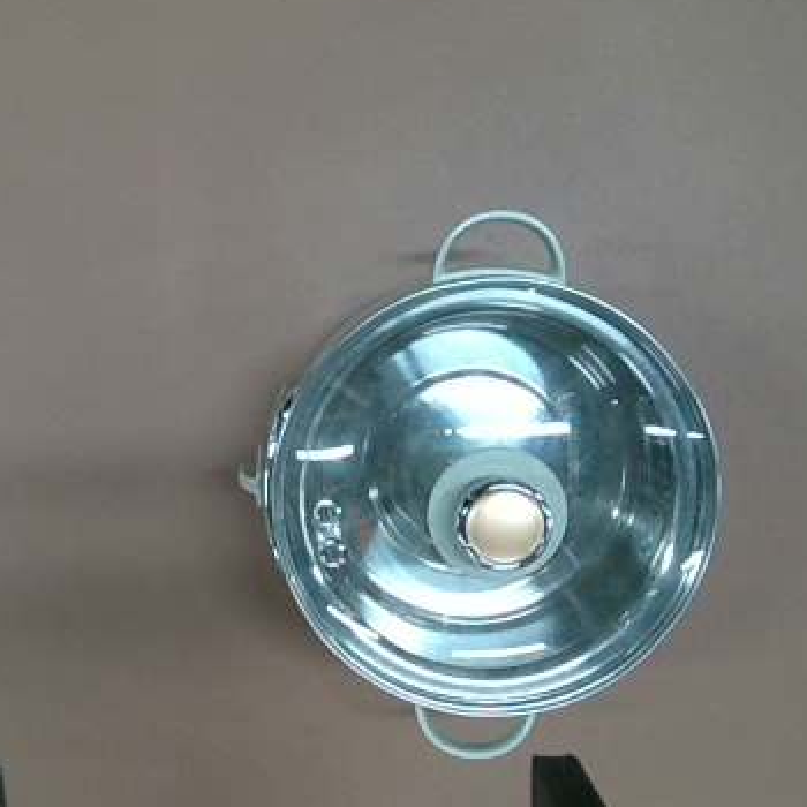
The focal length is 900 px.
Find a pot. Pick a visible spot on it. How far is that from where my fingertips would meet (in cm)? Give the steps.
Where the fingertips would meet: at (269, 773), depth ≈ 16.4 cm
Pot: at (485, 480), depth ≈ 43.7 cm
Forward = object depth - fingertip depth = 43.7 - 16.4 = 27.3 cm
Right of the fingertips ≈ 8.8 cm
Down from the fingertips ≈ -4.4 cm
Total distance = √(forward² + right² + down²) = √(27.3² + 8.8² + (-4.4)²) = 29.0 cm
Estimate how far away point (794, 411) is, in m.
0.593
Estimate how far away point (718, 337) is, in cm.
59.0
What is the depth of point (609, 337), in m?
0.473
